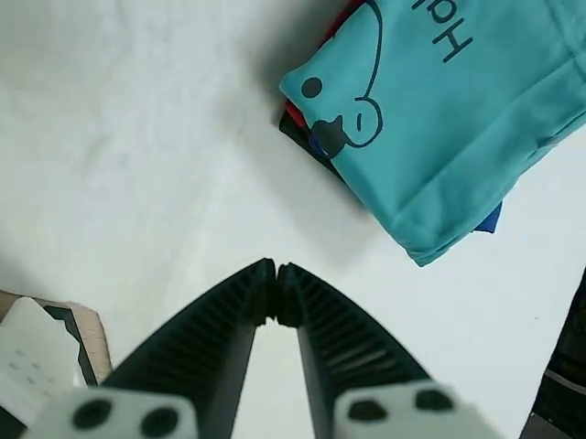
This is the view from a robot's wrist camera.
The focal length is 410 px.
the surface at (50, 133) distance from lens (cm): 22.3
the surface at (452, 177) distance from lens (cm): 24.8
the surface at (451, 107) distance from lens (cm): 24.2
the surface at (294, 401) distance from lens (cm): 31.3
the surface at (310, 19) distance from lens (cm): 26.5
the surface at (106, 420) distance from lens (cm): 7.0
